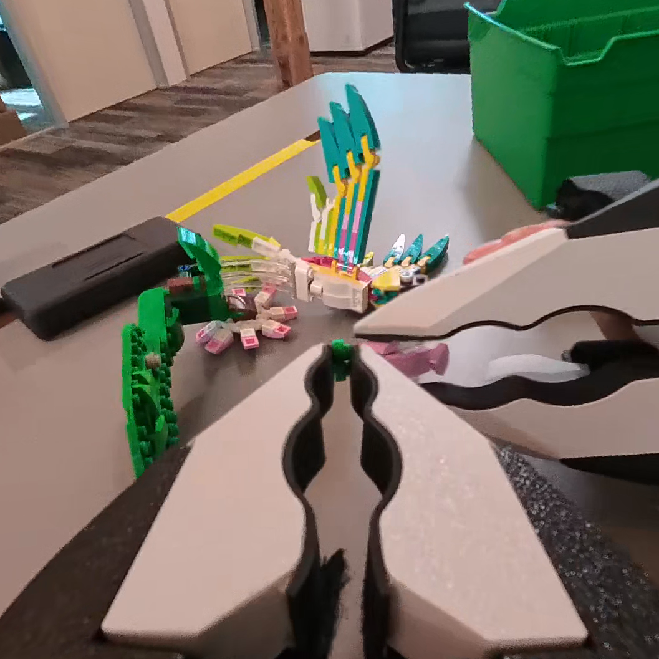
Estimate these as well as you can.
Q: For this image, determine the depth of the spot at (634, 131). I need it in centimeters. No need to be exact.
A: About 34 cm
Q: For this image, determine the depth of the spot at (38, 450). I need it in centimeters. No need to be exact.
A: About 25 cm
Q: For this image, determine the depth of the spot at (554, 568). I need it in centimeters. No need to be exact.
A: About 7 cm
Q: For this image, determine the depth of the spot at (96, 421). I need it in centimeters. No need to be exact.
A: About 26 cm
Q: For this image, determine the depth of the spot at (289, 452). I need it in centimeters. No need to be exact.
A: About 9 cm
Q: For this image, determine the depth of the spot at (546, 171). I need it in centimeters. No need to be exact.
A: About 36 cm
